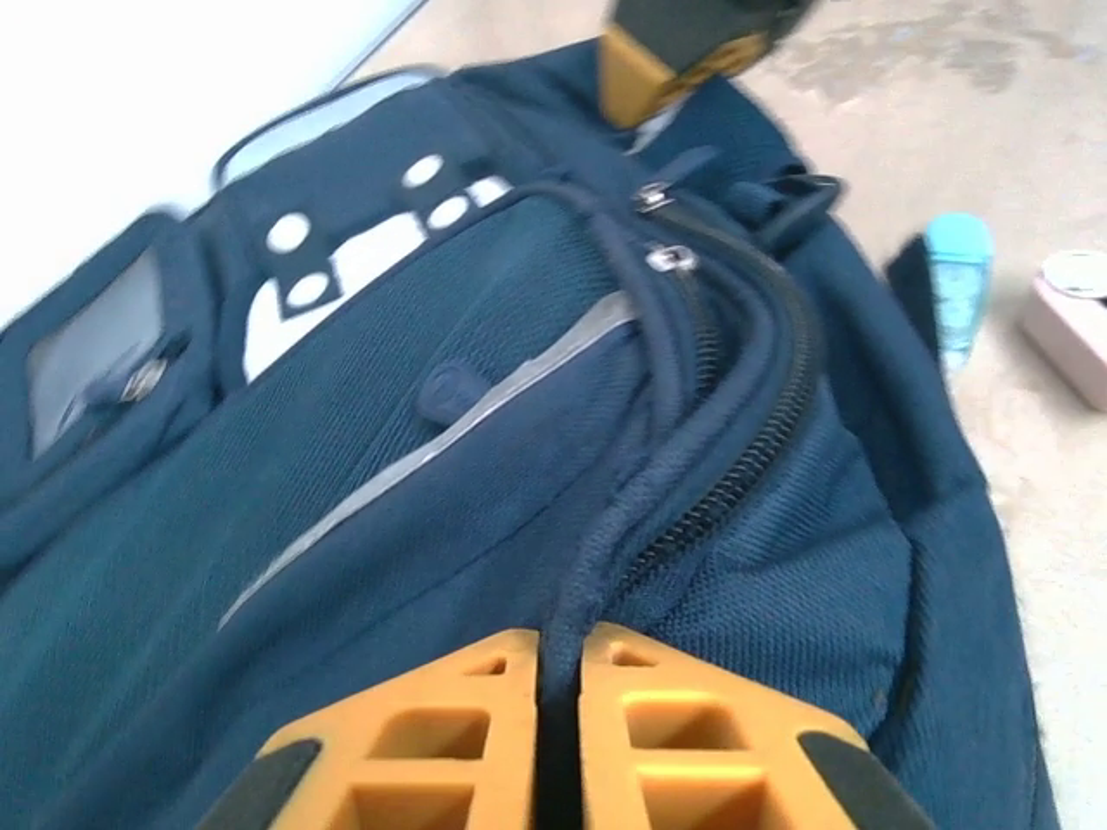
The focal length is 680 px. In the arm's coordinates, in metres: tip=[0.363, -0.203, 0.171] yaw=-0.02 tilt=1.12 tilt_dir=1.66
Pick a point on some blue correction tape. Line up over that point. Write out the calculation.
Blue correction tape: at (959, 237)
Where the gripper would land: (655, 804)
Gap right in the picture ≈ 0.161 m
Gap up in the picture ≈ 0.219 m
Picture right, in the arm's axes = (cos(yaw), sin(yaw)) = (cos(-0.02), sin(-0.02)) = (1.000, -0.020)
Picture up, in the arm's axes = (-sin(yaw), cos(yaw)) = (0.020, 1.000)
Move = gap right × picture right + gap up × picture up = 0.161 × (1.000, -0.020) + 0.219 × (0.020, 1.000) = (0.165, 0.216) m
Goal = tip + move = (0.363, -0.203) + (0.165, 0.216) = (0.528, 0.013) m
Length of the move = √(0.165² + 0.216²) = 0.272 m
Already lined up (within 0.02 m)? 0.272 ≥ 0.02, so no
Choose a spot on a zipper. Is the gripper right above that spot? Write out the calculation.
Zipper: at (654, 203)
Where the gripper would land: (655, 804)
Gap right in the picture ≈ 0.024 m
Gap up in the picture ≈ 0.154 m
Picture right, in the arm's axes = (cos(yaw), sin(yaw)) = (cos(-0.02), sin(-0.02)) = (1.000, -0.020)
Picture up, in the arm's axes = (-sin(yaw), cos(yaw)) = (0.020, 1.000)
Move = gap right × picture right + gap up × picture up = 0.024 × (1.000, -0.020) + 0.154 × (0.020, 1.000) = (0.027, 0.154) m
Goal = tip + move = (0.363, -0.203) + (0.027, 0.154) = (0.390, -0.049) m
Length of the move = √(0.027² + 0.154²) = 0.156 m
Lined up (within 0.02 m)? 0.156 ≥ 0.02, so no
